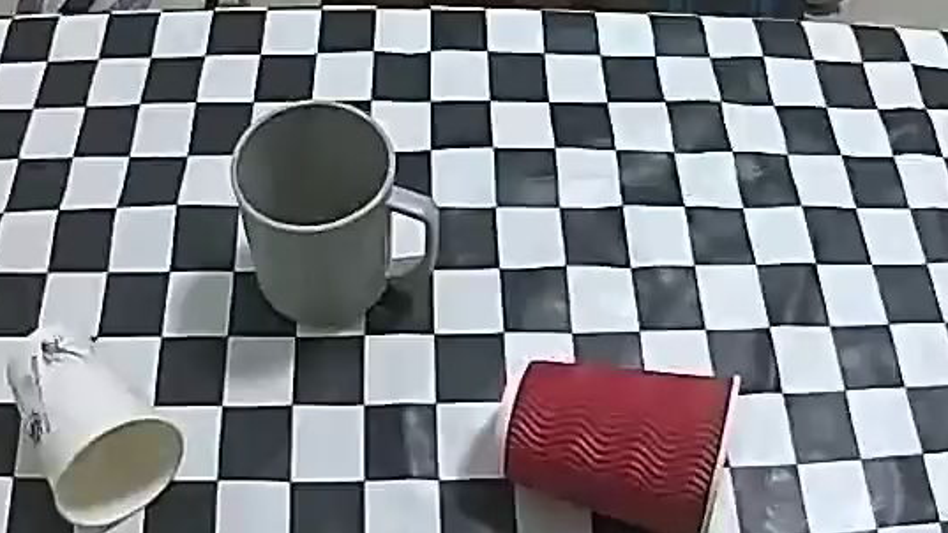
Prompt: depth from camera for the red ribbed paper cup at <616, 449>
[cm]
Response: ~50.5 cm.

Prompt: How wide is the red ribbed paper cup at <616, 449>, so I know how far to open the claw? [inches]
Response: ~3.0 in.

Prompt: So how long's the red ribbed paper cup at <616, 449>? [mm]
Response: ~111 mm.

